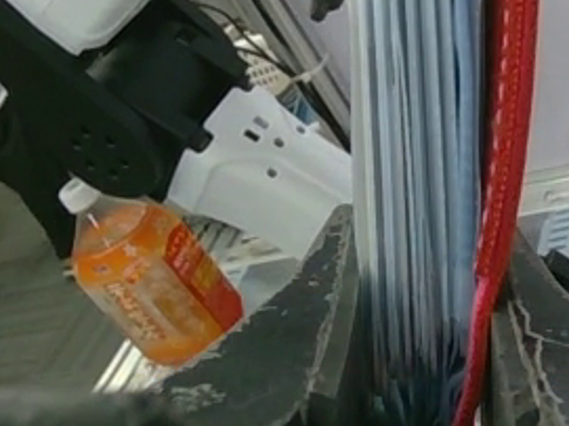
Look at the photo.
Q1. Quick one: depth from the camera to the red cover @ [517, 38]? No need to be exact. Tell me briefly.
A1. Estimated at 10 centimeters.

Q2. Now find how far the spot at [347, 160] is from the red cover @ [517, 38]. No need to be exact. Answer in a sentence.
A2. It comes to 39 centimeters.

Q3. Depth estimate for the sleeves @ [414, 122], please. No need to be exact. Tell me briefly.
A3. Close to 11 centimeters.

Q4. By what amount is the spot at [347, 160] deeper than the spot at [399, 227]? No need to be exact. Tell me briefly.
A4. 38 centimeters behind.

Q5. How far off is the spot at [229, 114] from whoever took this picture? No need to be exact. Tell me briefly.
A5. Roughly 48 centimeters from the viewpoint.

